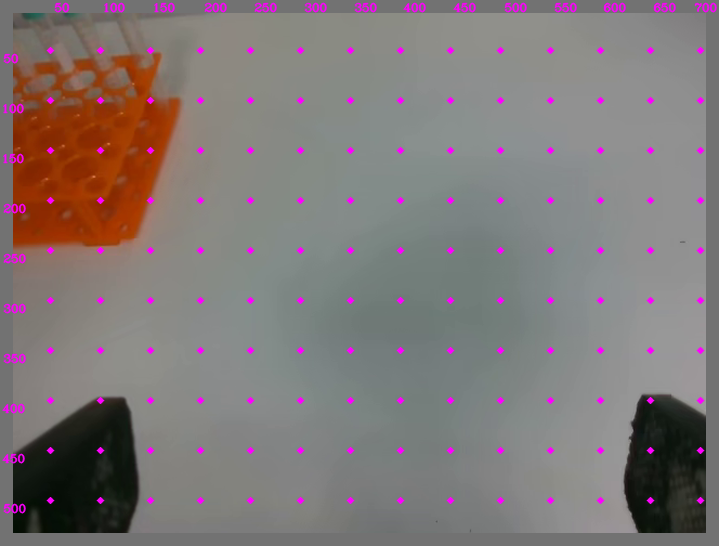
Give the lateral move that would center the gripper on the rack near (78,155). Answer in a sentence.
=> That's 20.2 centimetres left.
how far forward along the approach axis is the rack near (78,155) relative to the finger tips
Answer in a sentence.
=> It's 39.9 centimetres.
